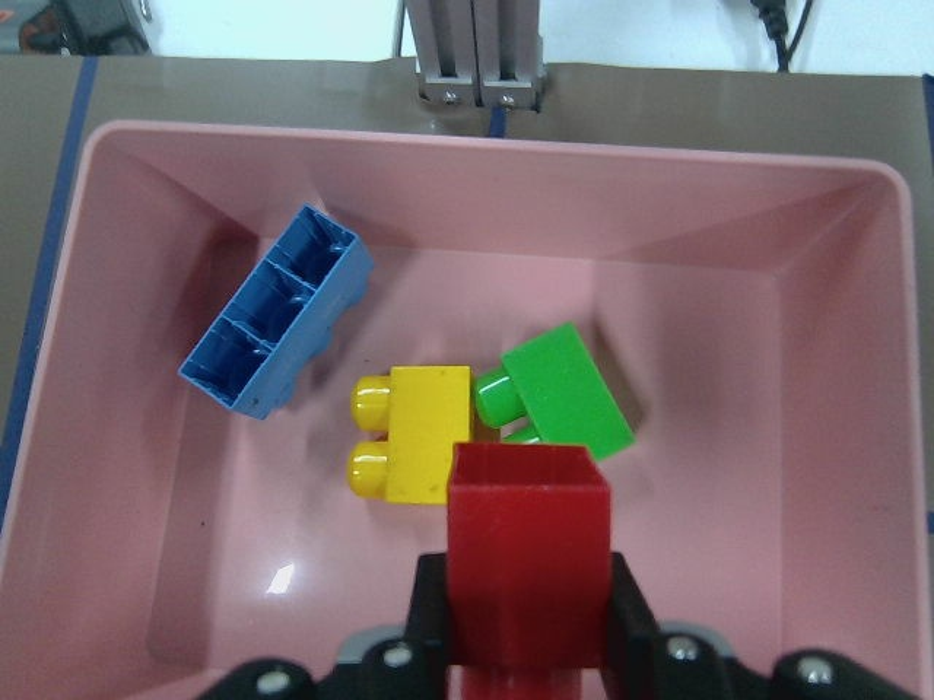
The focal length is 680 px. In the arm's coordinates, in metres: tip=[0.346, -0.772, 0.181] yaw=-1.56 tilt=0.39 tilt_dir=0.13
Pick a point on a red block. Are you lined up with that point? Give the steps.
Red block: at (527, 503)
Spot straight below the gripper: (519, 594)
Gap right in the image ≈ 0.001 m
Gap up in the image ≈ 0.018 m
Image right, in the arm's axes = (cos(yaw), sin(yaw)) = (cos(-1.56), sin(-1.56)) = (0.011, -1.000)
Image up, in the arm's axes = (-sin(yaw), cos(yaw)) = (1.000, 0.011)
Move = gap right × image right + gap up × image up = 0.001 × (0.011, -1.000) + 0.018 × (1.000, 0.011) = (0.018, -0.001) m
Target = tip + move = (0.346, -0.772) + (0.018, -0.001) = (0.364, -0.773) m
Distance to move = √(0.018² + (-0.001)²) = 0.018 m
Lined up (within 0.02 m)? 0.018 < 0.02, so yes
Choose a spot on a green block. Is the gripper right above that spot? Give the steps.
Green block: at (549, 382)
Spot straight below the gripper: (519, 594)
Gap right in the image ≈ 0.018 m
Gap up in the image ≈ 0.082 m
Image right, in the arm's axes = (cos(yaw), sin(yaw)) = (cos(-1.56), sin(-1.56)) = (0.011, -1.000)
Image up, in the arm's axes = (-sin(yaw), cos(yaw)) = (1.000, 0.011)
Move = gap right × image right + gap up × image up = 0.018 × (0.011, -1.000) + 0.082 × (1.000, 0.011) = (0.082, -0.017) m
Target = tip + move = (0.346, -0.772) + (0.082, -0.017) = (0.428, -0.789) m
Distance to move = √(0.082² + (-0.017)²) = 0.084 m
Lined up (within 0.02 m)? 0.084 ≥ 0.02, so no
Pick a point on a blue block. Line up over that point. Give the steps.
Blue block: at (270, 328)
Spot straight below the gripper: (519, 594)
Gap right in the image ≈ -0.116 m
Gap up in the image ≈ 0.114 m
Image right, in the arm's axes = (cos(yaw), sin(yaw)) = (cos(-1.56), sin(-1.56)) = (0.011, -1.000)
Image up, in the arm's axes = (-sin(yaw), cos(yaw)) = (1.000, 0.011)
Move = gap right × image right + gap up × image up = -0.116 × (0.011, -1.000) + 0.114 × (1.000, 0.011) = (0.113, 0.117) m
Target = tip + move = (0.346, -0.772) + (0.113, 0.117) = (0.459, -0.655) m
Distance to move = √(0.113² + 0.117²) = 0.163 m
Lined up before moving (within 0.02 m)? 0.163 ≥ 0.02, so no
